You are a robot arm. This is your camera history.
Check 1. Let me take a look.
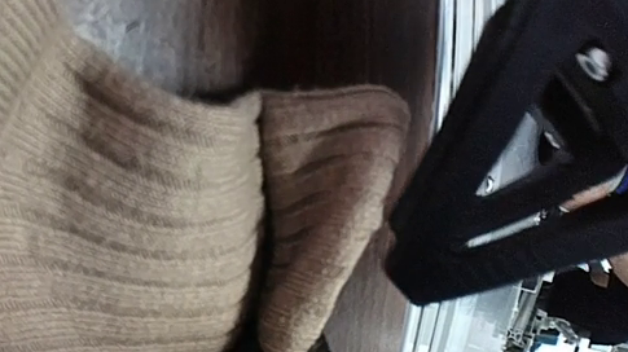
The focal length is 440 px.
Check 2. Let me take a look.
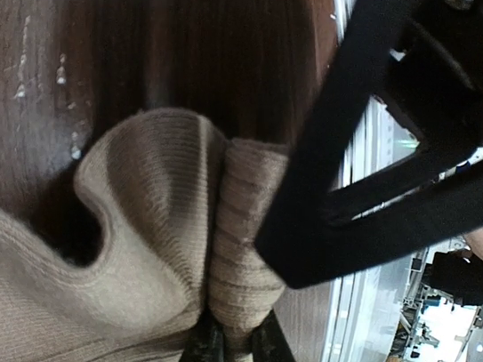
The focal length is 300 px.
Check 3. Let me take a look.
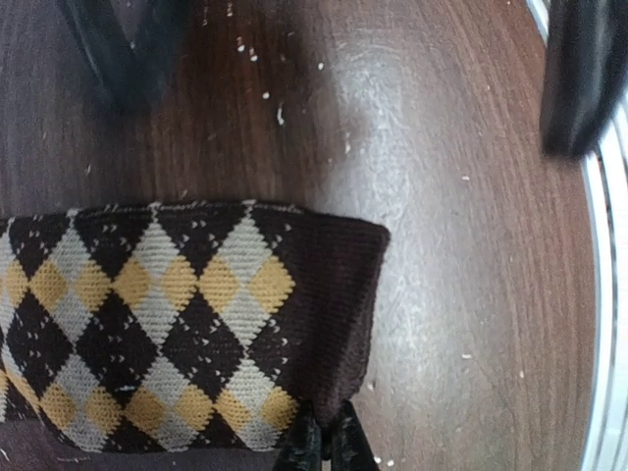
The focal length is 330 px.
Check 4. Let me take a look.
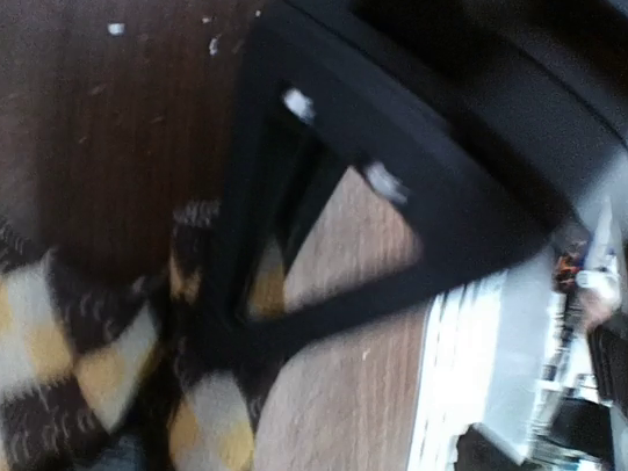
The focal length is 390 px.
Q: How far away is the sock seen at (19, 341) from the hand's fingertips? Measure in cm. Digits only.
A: 7.4
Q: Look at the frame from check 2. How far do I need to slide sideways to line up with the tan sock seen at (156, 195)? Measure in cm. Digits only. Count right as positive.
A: -1.9
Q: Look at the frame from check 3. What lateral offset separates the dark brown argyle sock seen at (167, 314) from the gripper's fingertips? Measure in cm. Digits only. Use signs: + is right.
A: -4.6
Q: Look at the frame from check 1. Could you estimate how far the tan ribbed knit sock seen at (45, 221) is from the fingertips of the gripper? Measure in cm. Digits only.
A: 6.4
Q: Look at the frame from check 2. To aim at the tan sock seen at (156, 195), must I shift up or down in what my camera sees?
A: up
